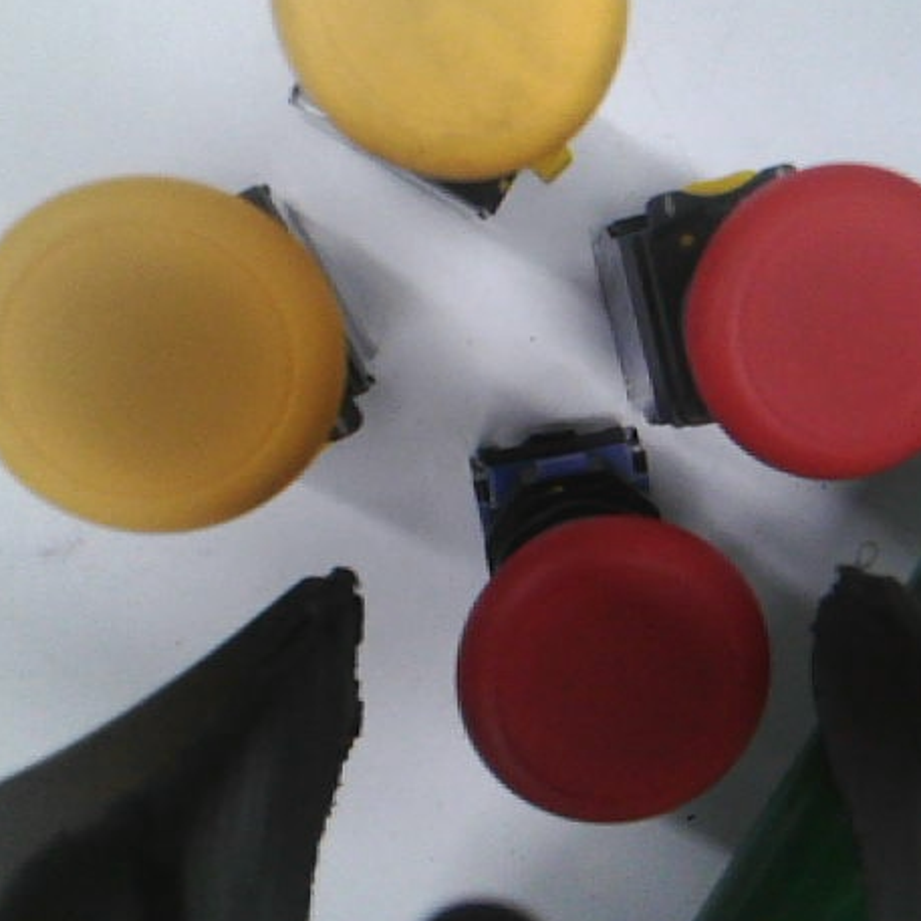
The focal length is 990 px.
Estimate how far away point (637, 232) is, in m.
0.155
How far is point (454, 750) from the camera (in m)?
0.196
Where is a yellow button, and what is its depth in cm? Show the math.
Location: (154, 329)
Edge pixels: (153, 178), (153, 529)
Apparent size = 529 - 178 = 351 px
Real size ≈ 3.7 cm
Distance = focal length * real size / apparent size = 990 * 3.7 / 351 = 10.4 cm
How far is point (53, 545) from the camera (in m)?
0.177
